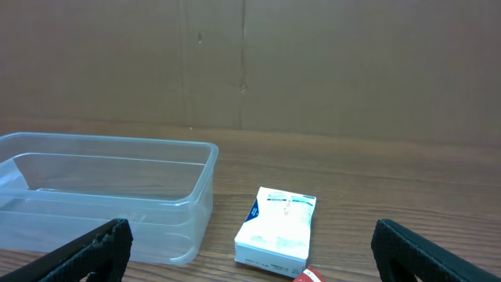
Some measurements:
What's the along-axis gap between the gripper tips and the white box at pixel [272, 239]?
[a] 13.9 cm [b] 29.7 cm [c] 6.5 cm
[a] 13.9 cm
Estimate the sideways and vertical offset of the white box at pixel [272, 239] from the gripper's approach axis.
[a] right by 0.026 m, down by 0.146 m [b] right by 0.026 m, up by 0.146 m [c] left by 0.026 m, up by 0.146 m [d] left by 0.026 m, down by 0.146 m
[a] right by 0.026 m, down by 0.146 m
